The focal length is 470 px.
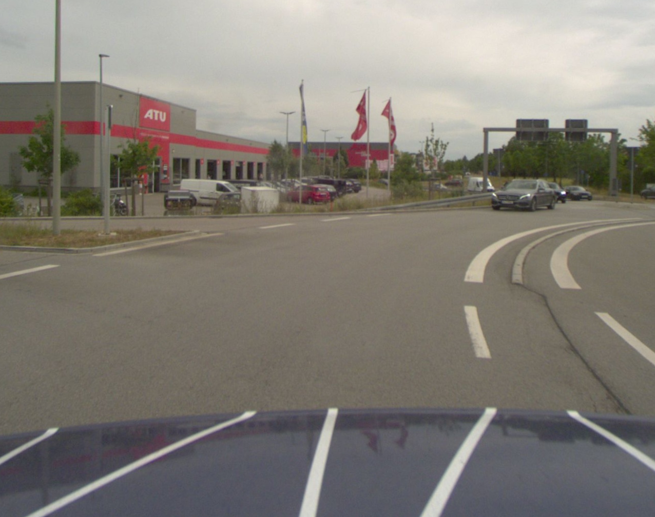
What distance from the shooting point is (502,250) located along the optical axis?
33.3 feet

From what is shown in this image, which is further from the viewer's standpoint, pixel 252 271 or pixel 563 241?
pixel 563 241

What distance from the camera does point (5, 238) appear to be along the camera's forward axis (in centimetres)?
1126

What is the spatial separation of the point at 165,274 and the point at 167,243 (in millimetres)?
3382

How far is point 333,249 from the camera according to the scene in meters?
10.3

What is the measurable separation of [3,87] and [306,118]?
2685cm

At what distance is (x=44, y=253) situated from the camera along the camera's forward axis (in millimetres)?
9769

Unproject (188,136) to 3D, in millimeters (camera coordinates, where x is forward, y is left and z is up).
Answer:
(49348, 15083, 13168)

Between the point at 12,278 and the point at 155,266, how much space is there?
7.00ft

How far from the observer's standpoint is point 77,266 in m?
8.59

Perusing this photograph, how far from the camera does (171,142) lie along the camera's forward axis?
151ft

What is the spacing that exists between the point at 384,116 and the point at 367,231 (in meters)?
20.0

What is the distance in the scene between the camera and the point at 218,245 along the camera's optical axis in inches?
428

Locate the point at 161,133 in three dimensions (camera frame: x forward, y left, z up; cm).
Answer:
(4401, 1604, 1206)

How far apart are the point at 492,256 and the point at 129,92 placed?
37766mm

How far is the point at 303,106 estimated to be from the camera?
24819 millimetres

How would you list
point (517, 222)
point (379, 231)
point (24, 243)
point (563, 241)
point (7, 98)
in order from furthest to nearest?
1. point (7, 98)
2. point (517, 222)
3. point (379, 231)
4. point (563, 241)
5. point (24, 243)

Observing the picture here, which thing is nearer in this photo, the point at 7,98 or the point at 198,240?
the point at 198,240

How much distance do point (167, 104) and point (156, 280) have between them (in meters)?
42.2

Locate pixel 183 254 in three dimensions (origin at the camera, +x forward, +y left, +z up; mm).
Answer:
(9715, 2936, 118)

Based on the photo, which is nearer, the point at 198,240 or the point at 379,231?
the point at 198,240

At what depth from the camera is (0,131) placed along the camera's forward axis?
119ft

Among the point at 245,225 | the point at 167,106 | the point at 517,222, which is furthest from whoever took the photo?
the point at 167,106
